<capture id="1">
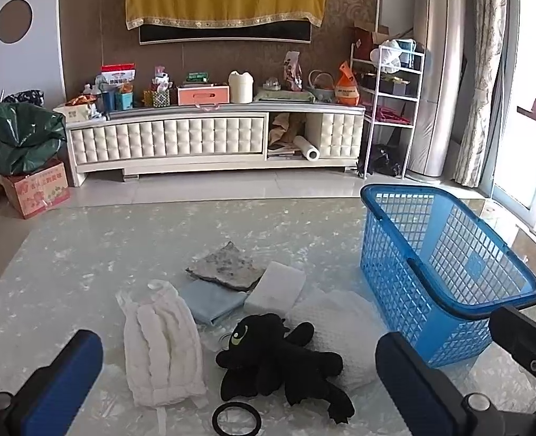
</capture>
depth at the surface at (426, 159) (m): 1.91
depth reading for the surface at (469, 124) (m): 1.76
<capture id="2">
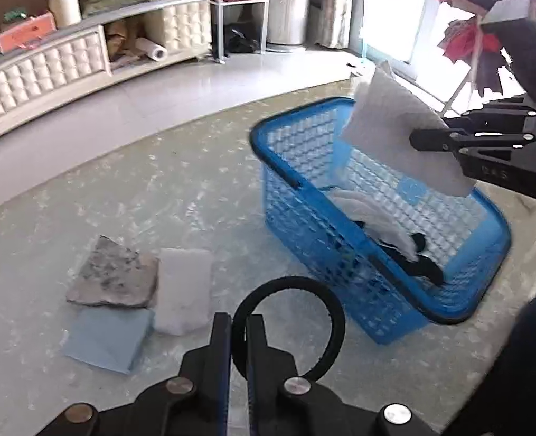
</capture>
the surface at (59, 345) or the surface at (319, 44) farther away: surface at (319, 44)
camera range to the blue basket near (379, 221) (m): 0.32
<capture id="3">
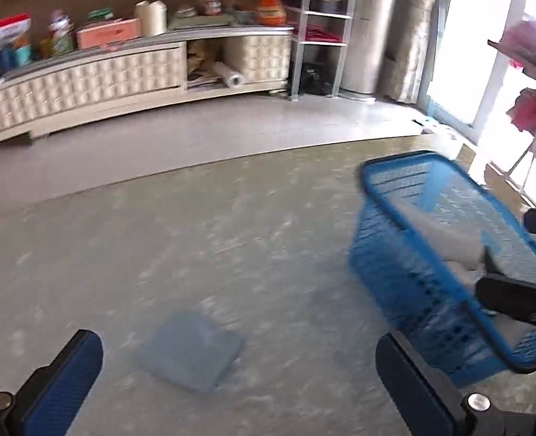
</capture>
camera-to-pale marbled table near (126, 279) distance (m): 0.34
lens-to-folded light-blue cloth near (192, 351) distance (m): 0.29
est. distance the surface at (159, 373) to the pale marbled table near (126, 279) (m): 0.12
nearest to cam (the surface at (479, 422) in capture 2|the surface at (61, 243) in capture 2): surface at (479, 422) in capture 2
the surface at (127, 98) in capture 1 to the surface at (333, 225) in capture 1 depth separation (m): 0.87
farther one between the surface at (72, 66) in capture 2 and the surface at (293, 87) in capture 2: surface at (293, 87) in capture 2
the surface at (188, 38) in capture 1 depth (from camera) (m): 1.61
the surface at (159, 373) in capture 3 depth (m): 0.27
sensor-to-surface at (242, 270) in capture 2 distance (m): 0.36
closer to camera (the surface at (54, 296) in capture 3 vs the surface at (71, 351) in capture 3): surface at (71, 351) in capture 3
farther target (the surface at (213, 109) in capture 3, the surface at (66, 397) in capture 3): surface at (213, 109) in capture 3
